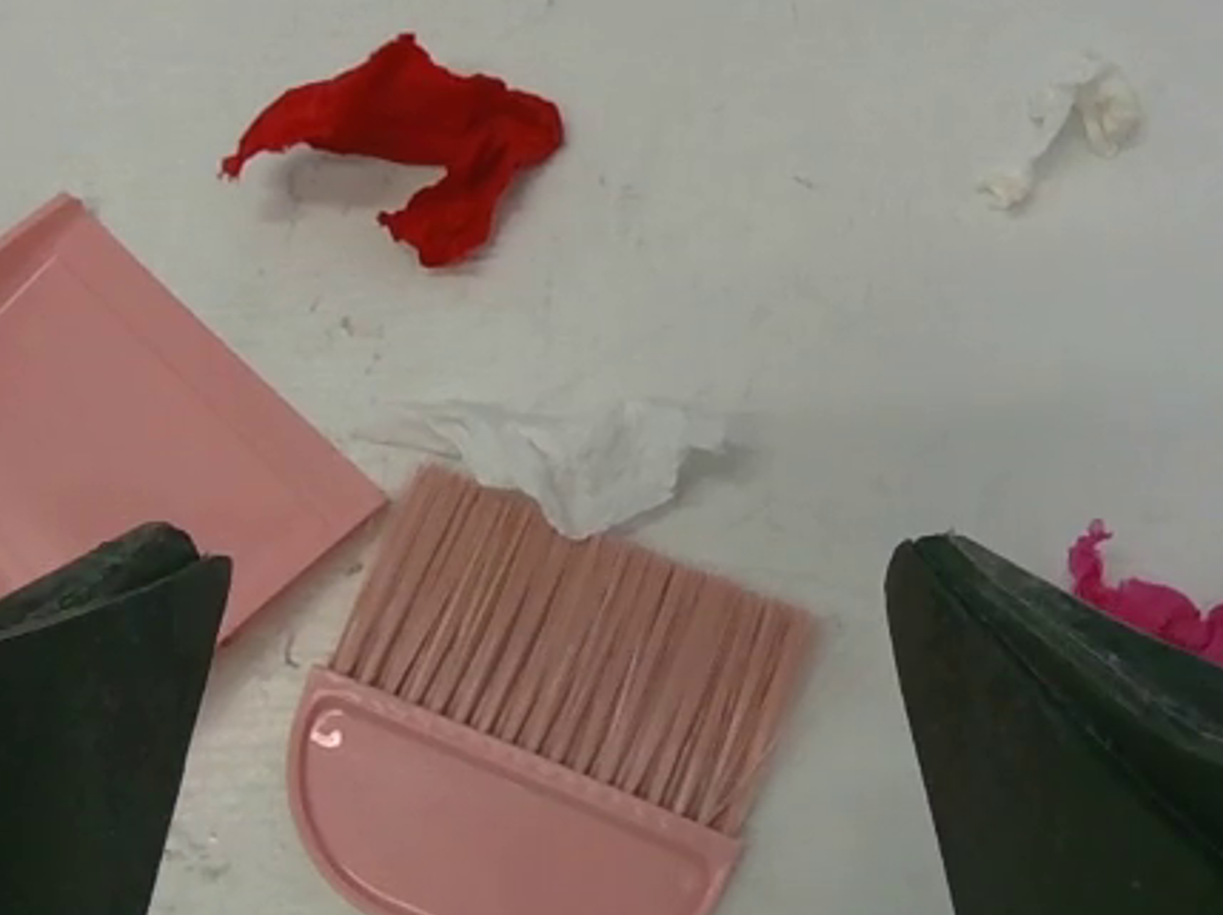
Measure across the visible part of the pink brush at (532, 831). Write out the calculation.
True span: about 11.9 cm
Endpoints: (294, 735), (714, 905)
Span in the image = sqrt((714 - 294)^2 + (905 - 735)^2) = 453 px
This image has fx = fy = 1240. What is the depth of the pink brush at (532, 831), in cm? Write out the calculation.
Depth = focal length * true span / span in the image = 1240 * 11.9 / 453 = 32.6 cm
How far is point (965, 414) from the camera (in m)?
0.354
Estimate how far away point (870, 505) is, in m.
0.346
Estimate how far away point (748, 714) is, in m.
0.326
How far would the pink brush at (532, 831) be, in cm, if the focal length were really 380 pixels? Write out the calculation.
Depth = focal length * true span / span in the image = 380 * 11.9 / 453 = 10.0 cm
